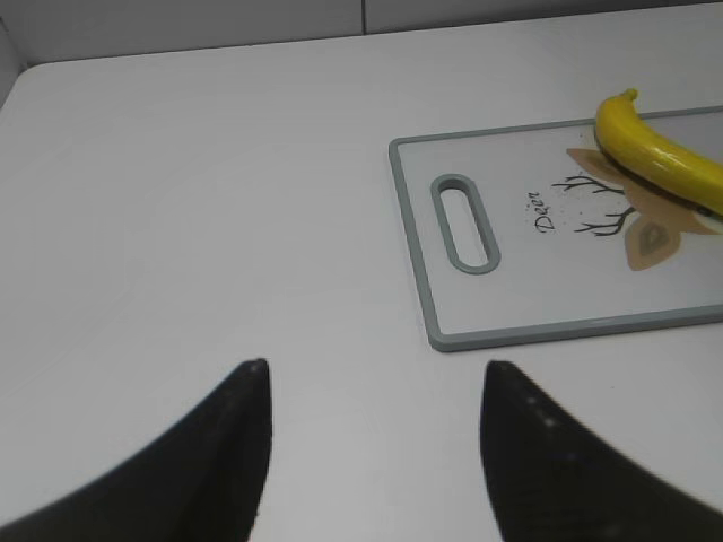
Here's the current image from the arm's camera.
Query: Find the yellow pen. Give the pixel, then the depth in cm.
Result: I can't tell, because I don't see any yellow pen.
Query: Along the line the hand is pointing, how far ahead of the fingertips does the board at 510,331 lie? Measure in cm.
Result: Estimated 24.2 centimetres.
